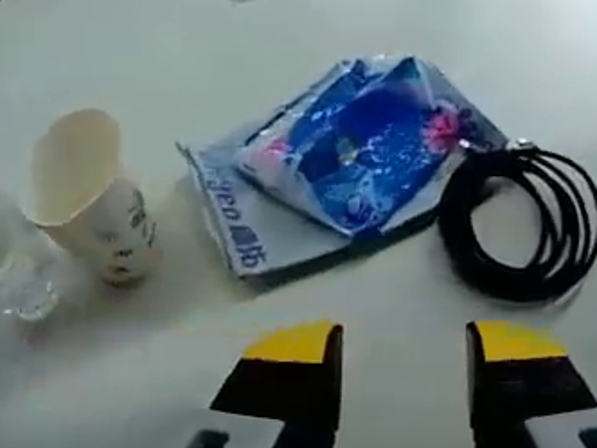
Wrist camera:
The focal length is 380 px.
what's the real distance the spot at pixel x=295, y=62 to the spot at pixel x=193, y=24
Straight line: 0.148 metres.
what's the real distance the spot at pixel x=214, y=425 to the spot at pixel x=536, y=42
Straight line: 0.490 metres.
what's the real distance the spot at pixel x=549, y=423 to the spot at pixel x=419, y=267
Straight line: 0.158 metres.
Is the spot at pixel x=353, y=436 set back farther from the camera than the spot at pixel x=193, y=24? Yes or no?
No
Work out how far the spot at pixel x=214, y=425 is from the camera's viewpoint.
0.071 metres from the camera.
